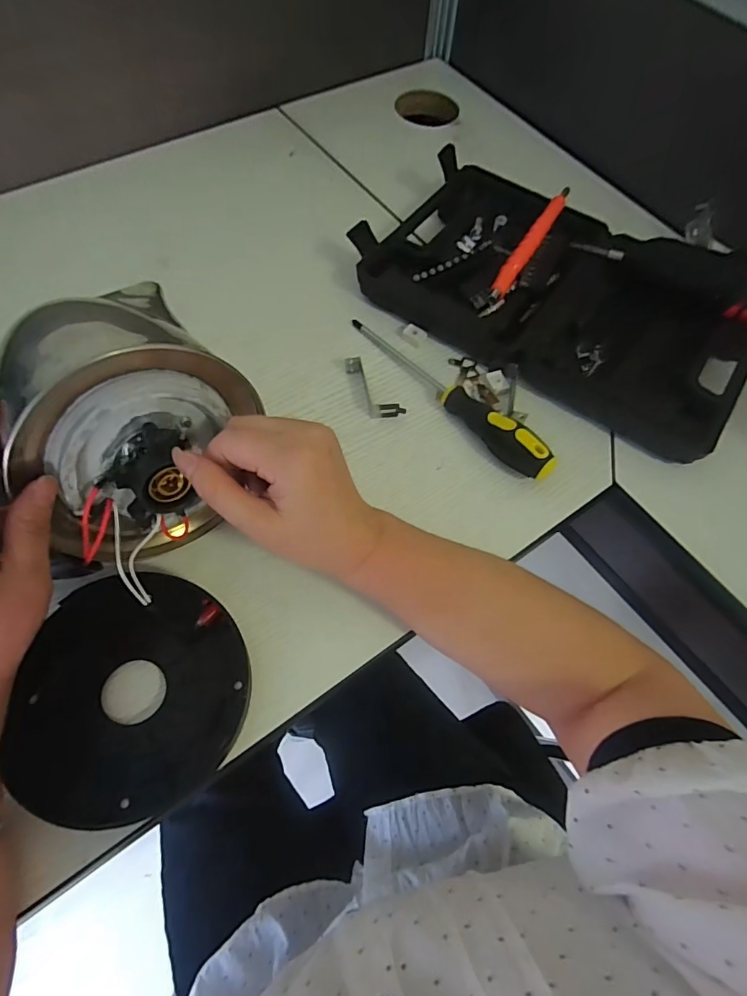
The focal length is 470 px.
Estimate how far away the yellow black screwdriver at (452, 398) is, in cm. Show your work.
Edge pixels: (357, 320), (531, 479)
Physical size across the view: about 19.5 cm
Size in pixels = sqrt((531 - 357)^2 + (479 - 320)^2) = 236 px
Depth = focal length * physical size / size in pixels = 470 * 19.5 / 236 = 38.8 cm
